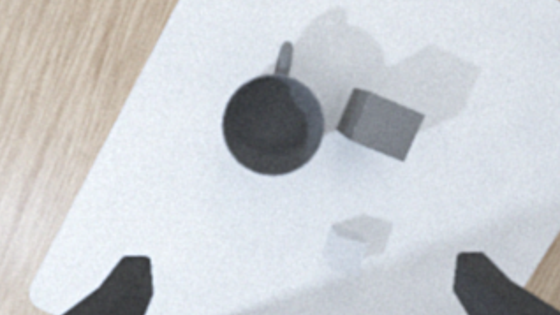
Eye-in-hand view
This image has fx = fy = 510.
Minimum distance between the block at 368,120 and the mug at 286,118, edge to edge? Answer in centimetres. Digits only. 2
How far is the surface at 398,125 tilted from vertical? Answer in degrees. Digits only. 90
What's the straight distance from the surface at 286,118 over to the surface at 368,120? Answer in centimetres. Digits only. 9
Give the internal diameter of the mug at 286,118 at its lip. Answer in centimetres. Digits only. 8
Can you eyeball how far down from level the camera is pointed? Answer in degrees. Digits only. 78
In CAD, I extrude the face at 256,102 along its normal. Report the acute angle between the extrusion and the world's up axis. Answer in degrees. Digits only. 0
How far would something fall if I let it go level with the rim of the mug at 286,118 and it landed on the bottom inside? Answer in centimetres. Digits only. 6
